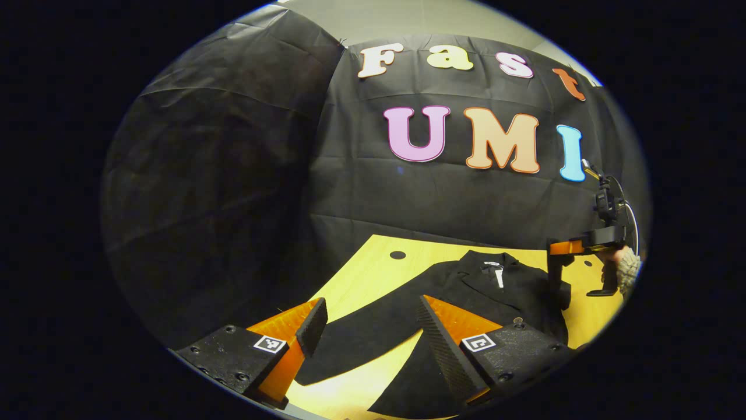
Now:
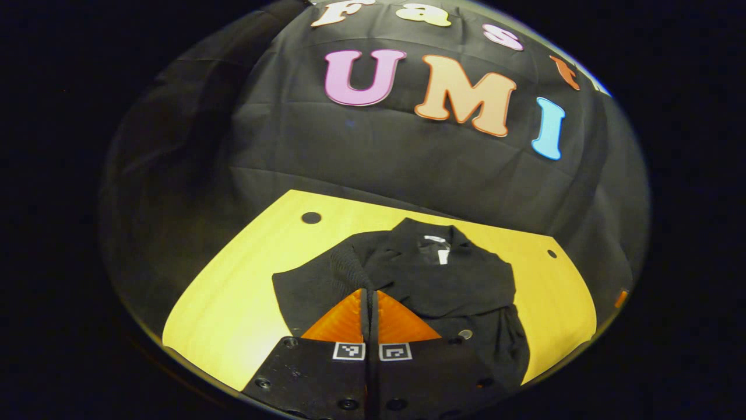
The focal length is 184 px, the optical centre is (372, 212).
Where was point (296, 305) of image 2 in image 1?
[404, 312]
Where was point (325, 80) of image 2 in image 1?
[388, 137]
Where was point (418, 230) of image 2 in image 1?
[479, 258]
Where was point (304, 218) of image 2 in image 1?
[392, 255]
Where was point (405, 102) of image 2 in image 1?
[456, 156]
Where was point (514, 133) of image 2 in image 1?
[545, 166]
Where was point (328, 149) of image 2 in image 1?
[399, 199]
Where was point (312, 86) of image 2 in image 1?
[377, 142]
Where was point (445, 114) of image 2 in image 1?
[489, 163]
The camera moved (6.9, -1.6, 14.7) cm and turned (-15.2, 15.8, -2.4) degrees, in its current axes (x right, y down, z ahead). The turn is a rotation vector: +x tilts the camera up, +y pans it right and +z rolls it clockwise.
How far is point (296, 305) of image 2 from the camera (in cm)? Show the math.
Same point in image 1: (404, 312)
Lens distortion: too large to triangulate
Depth by eye: about 21.3 cm
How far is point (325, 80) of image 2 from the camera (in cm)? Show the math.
Same point in image 1: (388, 137)
Lens distortion: too large to triangulate
Depth by eye: about 51.0 cm
